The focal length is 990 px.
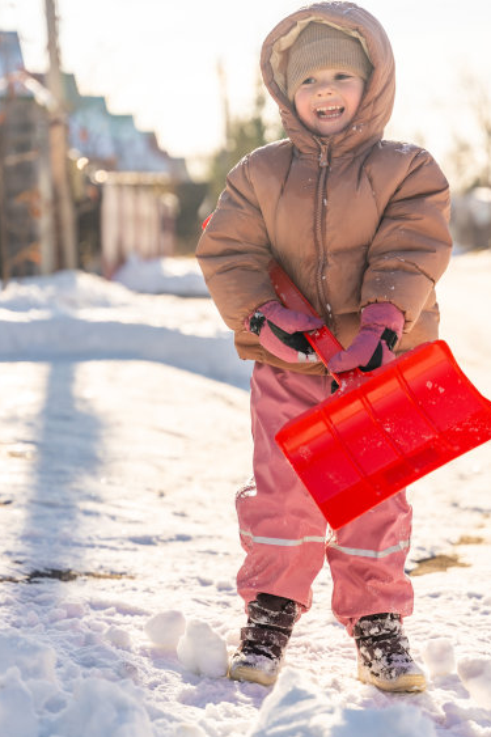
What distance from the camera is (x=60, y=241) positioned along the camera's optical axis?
12511mm

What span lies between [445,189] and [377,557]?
881 millimetres

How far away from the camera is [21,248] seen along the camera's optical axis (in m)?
11.9

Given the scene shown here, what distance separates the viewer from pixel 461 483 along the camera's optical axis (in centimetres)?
422

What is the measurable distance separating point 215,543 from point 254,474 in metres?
0.92

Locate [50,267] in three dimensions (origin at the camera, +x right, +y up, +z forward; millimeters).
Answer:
(-2447, 1265, 12410)

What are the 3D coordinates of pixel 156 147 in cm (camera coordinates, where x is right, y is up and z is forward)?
(-292, 727, 3246)

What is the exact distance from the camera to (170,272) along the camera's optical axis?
16.7 meters

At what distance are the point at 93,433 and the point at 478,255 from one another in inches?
1248

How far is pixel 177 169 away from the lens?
38338mm

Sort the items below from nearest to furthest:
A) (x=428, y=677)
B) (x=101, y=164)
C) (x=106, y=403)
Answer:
(x=428, y=677)
(x=106, y=403)
(x=101, y=164)

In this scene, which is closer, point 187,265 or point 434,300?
point 434,300

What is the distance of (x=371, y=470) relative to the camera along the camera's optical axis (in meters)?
2.19

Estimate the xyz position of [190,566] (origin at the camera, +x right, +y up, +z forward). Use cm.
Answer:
(-17, -60, 301)

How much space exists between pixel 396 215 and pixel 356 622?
3.16 feet

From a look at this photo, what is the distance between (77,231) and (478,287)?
679cm

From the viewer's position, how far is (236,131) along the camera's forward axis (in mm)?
34071

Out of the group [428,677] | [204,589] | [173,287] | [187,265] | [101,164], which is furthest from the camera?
[101,164]

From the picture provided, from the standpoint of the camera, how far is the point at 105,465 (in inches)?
163

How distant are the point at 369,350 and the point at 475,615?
92 centimetres

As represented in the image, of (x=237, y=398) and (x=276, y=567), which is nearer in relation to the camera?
(x=276, y=567)

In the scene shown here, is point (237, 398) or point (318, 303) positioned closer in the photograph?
point (318, 303)

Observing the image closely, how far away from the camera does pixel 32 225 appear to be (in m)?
11.9
